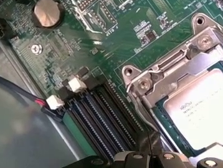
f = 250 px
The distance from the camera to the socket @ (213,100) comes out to 145 millimetres.
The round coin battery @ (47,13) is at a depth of 169 millimetres.
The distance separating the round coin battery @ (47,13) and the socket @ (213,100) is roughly 123 millimetres.
